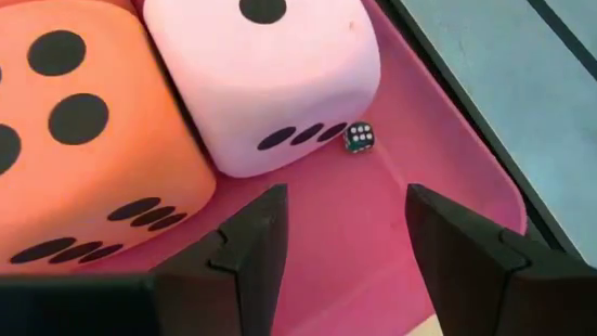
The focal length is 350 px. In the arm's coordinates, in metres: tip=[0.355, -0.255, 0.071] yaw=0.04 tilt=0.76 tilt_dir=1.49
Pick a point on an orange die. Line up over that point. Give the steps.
Orange die: pixel (62, 130)
Where the gripper would land: (322, 234)
Error right in the image ≈ -0.093 m
Error up in the image ≈ 0.021 m
Image right, in the arm's axes = (cos(yaw), sin(yaw)) = (cos(0.04), sin(0.04)) = (0.999, 0.040)
Image up, in the arm's axes = (-sin(yaw), cos(yaw)) = (-0.040, 0.999)
Move = error right * image right + error up * image up = -0.093 * (0.999, 0.040) + 0.021 * (-0.040, 0.999) = (-0.094, 0.017) m
New position = tip + move = (0.355, -0.255) + (-0.094, 0.017) = (0.261, -0.238) m
Distance to move = sqrt((-0.094)^2 + 0.017^2) = 0.096 m
Lined up before moving (within 0.02 m)? 0.096 >= 0.02, so no
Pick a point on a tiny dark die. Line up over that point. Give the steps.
Tiny dark die: pixel (359, 138)
Where the gripper would land: (322, 234)
Error right in the image ≈ 0.019 m
Error up in the image ≈ 0.052 m
Image right, in the arm's axes = (cos(yaw), sin(yaw)) = (cos(0.04), sin(0.04)) = (0.999, 0.040)
Image up, in the arm's axes = (-sin(yaw), cos(yaw)) = (-0.040, 0.999)
Move = error right * image right + error up * image up = 0.019 * (0.999, 0.040) + 0.052 * (-0.040, 0.999) = (0.017, 0.053) m
New position = tip + move = (0.355, -0.255) + (0.017, 0.053) = (0.372, -0.202) m
Distance to move = sqrt(0.017^2 + 0.053^2) = 0.056 m
Lined up before moving (within 0.02 m)? 0.056 >= 0.02, so no
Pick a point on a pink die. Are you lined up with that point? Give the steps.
Pink die: pixel (261, 54)
Where the gripper would land: (322, 234)
Error right in the image ≈ -0.032 m
Error up in the image ≈ 0.051 m
Image right, in the arm's axes = (cos(yaw), sin(yaw)) = (cos(0.04), sin(0.04)) = (0.999, 0.040)
Image up, in the arm's axes = (-sin(yaw), cos(yaw)) = (-0.040, 0.999)
Move = error right * image right + error up * image up = -0.032 * (0.999, 0.040) + 0.051 * (-0.040, 0.999) = (-0.034, 0.050) m
New position = tip + move = (0.355, -0.255) + (-0.034, 0.050) = (0.321, -0.205) m
Distance to move = sqrt((-0.034)^2 + 0.050^2) = 0.060 m
Lined up (within 0.02 m)? 0.060 >= 0.02, so no
